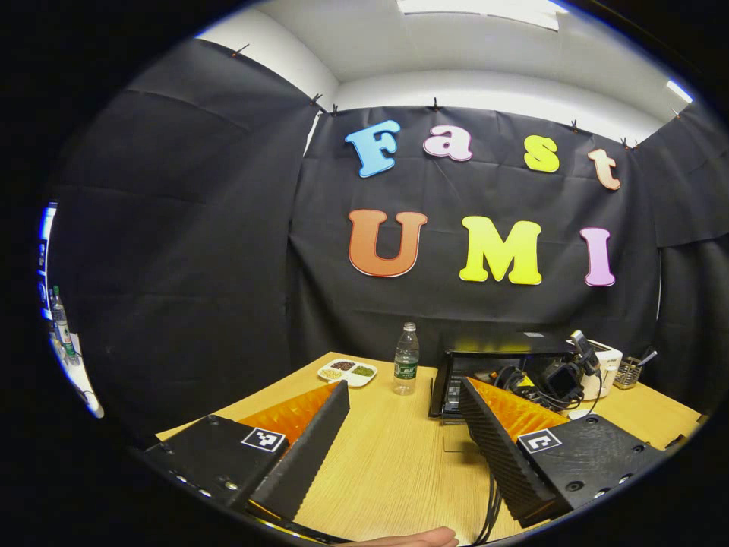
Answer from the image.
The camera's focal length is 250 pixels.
Of the surface at (555,158) and the white appliance at (605,355), which sits deeper in the scene?
A) the surface at (555,158)
B) the white appliance at (605,355)

A

Can you tell me which is farther away, the oven at (496,353) or the surface at (213,214)?
A) the surface at (213,214)
B) the oven at (496,353)

A

Estimate the distance from the camera to the surface at (304,200).
A) 233mm
B) 113mm
C) 998mm
D) 483mm

C

What's the camera's distance to the surface at (260,297)?
A) 876mm
B) 1354mm

A

